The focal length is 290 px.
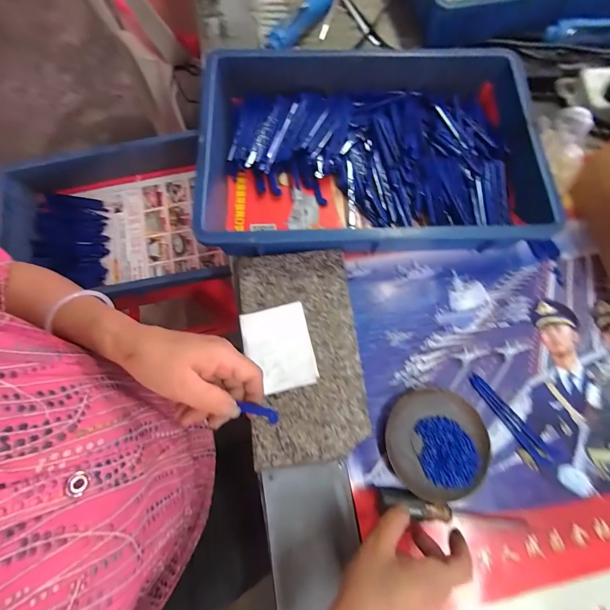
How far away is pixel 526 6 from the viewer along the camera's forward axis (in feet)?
1.446

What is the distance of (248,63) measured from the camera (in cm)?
40.5

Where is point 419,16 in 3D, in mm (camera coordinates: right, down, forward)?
(195, -489, 483)

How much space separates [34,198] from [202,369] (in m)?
0.670

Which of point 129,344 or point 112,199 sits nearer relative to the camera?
point 129,344

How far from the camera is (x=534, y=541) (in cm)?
31.5

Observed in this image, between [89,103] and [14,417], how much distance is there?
175.2cm

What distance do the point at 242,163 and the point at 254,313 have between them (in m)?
0.219

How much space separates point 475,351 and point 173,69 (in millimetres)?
1024

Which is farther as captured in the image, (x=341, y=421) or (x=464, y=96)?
(x=464, y=96)

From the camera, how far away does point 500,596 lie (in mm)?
301

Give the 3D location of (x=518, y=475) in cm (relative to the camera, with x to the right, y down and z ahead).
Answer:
(24.6, 19.6, 33.2)

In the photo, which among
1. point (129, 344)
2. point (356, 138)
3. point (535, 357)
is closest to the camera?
point (129, 344)

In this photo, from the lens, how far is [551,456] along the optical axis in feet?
1.101

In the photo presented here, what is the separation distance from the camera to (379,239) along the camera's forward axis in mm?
333

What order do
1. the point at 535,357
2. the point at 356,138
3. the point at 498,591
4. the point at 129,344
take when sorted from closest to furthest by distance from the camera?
the point at 129,344 < the point at 498,591 < the point at 535,357 < the point at 356,138

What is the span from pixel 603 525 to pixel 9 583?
52.5 cm

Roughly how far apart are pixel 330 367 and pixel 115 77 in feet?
5.846

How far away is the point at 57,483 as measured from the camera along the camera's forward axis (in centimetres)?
21.1

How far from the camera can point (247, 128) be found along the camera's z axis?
43.3 cm

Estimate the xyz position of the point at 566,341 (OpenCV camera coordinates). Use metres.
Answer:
(0.339, 0.047, 0.368)

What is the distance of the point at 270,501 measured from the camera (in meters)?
0.324

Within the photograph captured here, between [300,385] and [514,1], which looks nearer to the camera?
[300,385]
